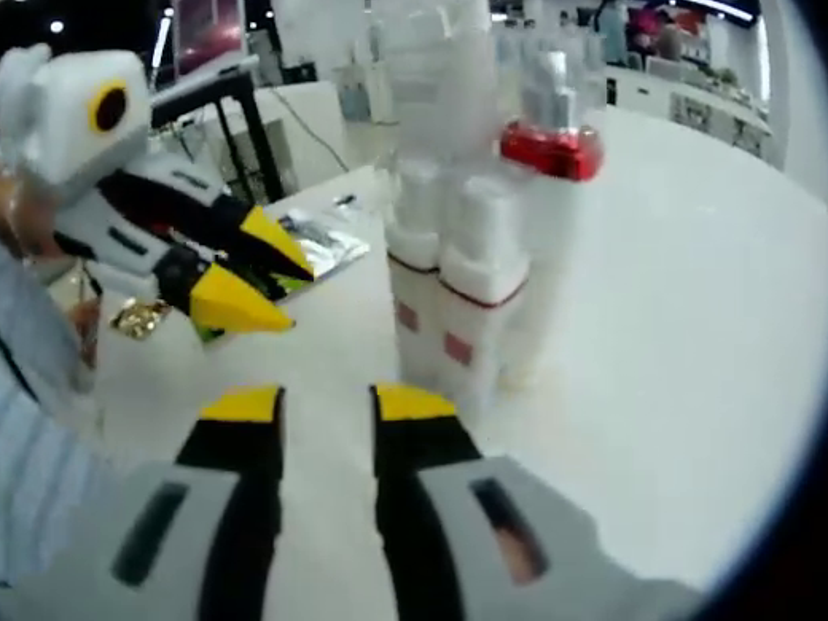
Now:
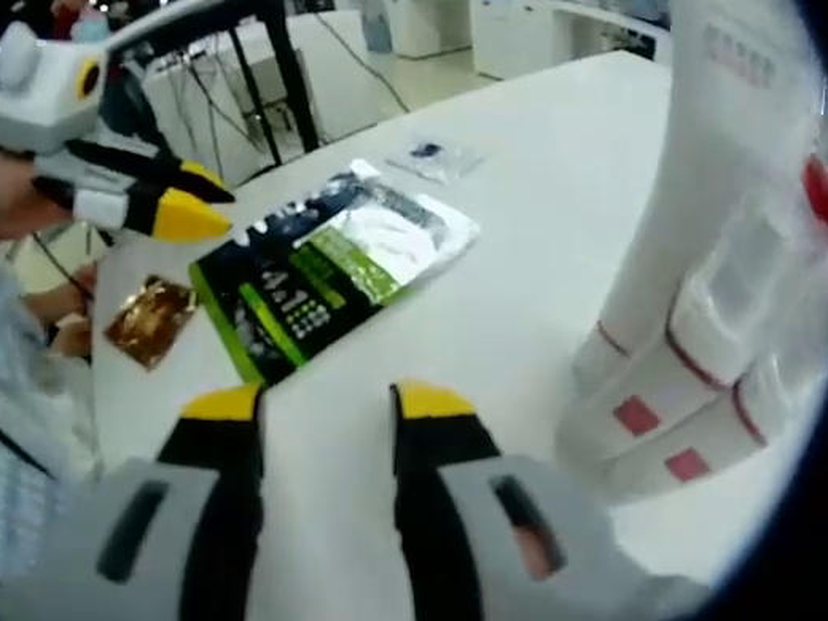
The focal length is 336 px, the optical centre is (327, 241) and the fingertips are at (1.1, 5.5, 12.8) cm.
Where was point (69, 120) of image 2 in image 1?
[85, 166]
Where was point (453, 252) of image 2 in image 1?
[343, 261]
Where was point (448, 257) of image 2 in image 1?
[339, 264]
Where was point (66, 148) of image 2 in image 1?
[95, 191]
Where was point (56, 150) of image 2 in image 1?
[77, 198]
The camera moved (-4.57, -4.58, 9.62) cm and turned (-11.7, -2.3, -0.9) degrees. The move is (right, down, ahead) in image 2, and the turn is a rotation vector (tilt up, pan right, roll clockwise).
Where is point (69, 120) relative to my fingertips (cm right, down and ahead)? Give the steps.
Match in image 1: (85, 166)
Lens distortion: too large to triangulate
Depth ≈ 14.8 cm
Right of the camera ≈ -15.6 cm
Down from the camera ≈ -7.3 cm
From the fingertips = (right, down, depth) − fingertips = (-15.6, -7.3, 14.8) − (1.1, 5.5, 12.8) = (-16.7, -12.8, 2.0) cm
If I closed now, would that point be between the fingertips? no
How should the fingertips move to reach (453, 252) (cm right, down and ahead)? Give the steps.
Match in image 1: (343, 261)
Lens distortion: small
With the camera's turn undone = (343, 261) rotated by (11.7, 2.3, 0.9) degrees = (357, 192)
Shift in x = 357 − 453 = -96 px
Pixels from centre = 357 − 327 = 30 px
Depth = (focal length × move right − pixels from centre × move ahead) ÷ shift = (336 × (-4.57) − 30 × 9.62) ÷ (-96) = (-1535.52 − 288.6) ÷ (-96) = -1824.12 ÷ (-96) = 19.0 cm
Right of the camera ≈ 7.5 cm
Down from the camera ≈ 0.7 cm
From the fingertips = (right, down, depth) − fingertips = (7.5, 0.7, 19.0) − (1.1, 5.5, 12.8) = (6.4, -4.8, 6.2) cm
If I closed now, would that point be between the fingertips? no
